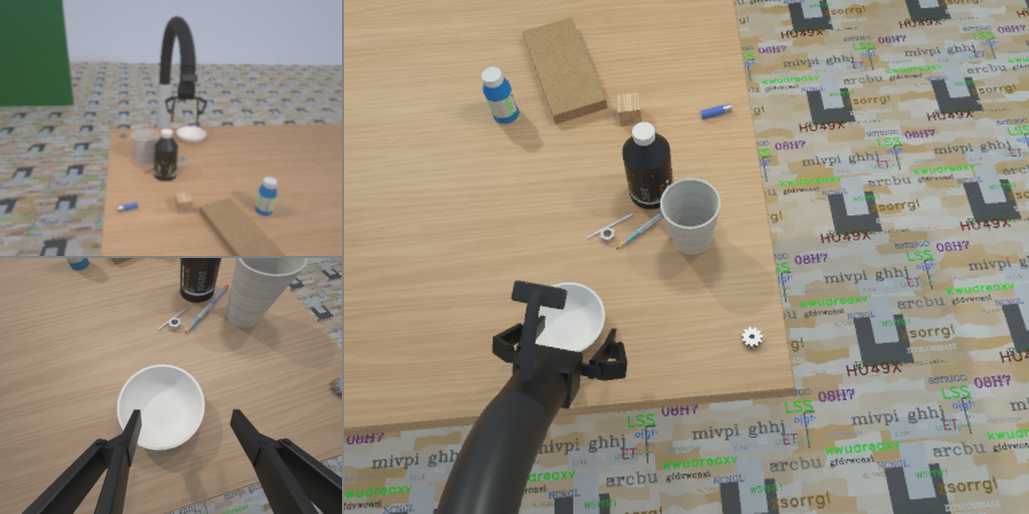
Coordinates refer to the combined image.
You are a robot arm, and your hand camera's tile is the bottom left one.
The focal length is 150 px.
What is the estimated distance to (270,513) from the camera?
0.670m

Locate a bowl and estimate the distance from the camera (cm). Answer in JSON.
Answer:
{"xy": [162, 406], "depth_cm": 20.8}

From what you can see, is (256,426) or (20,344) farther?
(20,344)

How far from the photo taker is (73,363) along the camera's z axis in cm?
24.7

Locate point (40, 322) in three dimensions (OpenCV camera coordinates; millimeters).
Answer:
(-251, -122, 286)

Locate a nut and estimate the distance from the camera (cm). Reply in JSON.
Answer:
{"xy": [173, 322], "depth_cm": 26.6}

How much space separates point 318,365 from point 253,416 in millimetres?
135

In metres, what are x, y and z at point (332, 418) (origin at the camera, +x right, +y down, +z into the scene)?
(0.212, 0.042, 0.195)

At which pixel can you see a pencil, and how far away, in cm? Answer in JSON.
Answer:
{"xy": [207, 308], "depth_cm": 27.0}

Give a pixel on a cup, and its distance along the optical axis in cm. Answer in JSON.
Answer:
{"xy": [259, 286], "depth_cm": 18.5}

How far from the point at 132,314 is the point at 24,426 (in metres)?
0.248

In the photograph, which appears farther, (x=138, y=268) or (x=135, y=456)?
(x=138, y=268)

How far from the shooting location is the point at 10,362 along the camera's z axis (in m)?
0.253

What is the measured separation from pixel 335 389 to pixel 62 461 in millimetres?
379

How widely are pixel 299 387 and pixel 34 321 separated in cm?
47.2

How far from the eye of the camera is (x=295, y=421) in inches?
7.71

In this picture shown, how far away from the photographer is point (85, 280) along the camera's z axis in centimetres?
32.9

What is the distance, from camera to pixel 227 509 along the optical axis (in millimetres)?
681

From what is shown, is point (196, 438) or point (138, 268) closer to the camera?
point (196, 438)

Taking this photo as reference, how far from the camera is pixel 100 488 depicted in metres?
0.177

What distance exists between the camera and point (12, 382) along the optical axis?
0.782ft
